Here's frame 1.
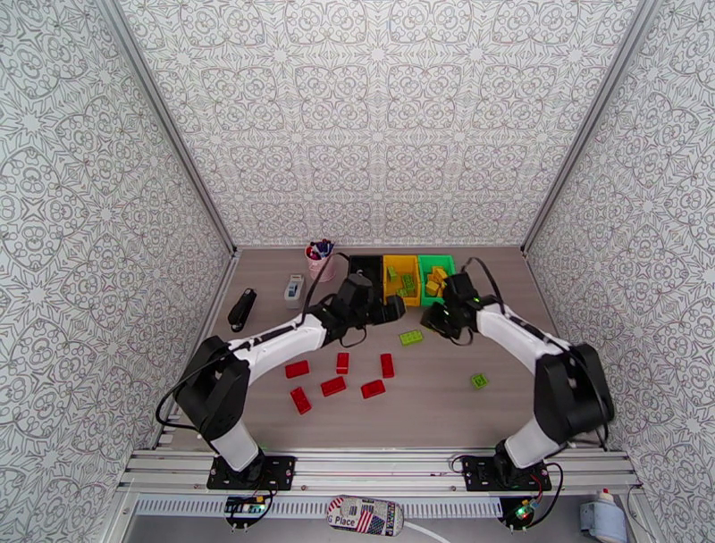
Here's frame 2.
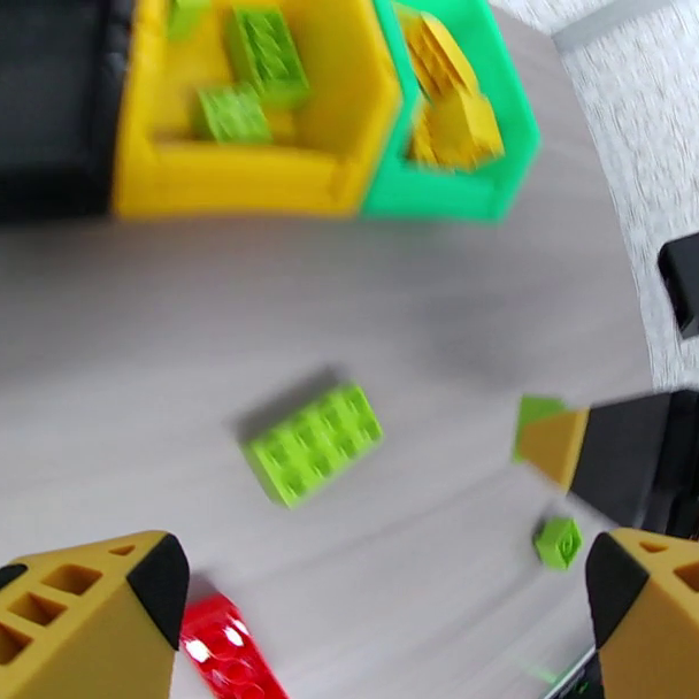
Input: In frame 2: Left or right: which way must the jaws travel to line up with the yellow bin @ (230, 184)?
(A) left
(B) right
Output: A
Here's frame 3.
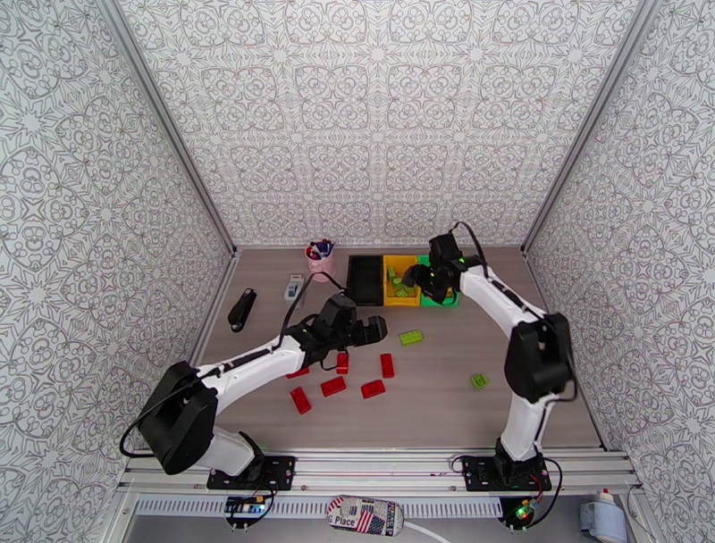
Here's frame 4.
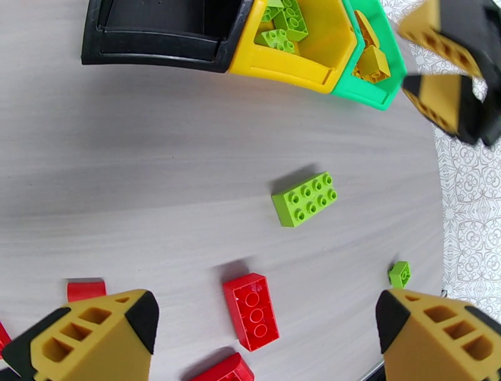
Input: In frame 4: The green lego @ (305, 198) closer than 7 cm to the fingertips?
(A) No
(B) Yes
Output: A
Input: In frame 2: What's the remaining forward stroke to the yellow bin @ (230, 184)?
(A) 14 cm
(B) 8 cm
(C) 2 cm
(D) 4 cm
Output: A
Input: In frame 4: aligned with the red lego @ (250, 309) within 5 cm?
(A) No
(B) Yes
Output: A
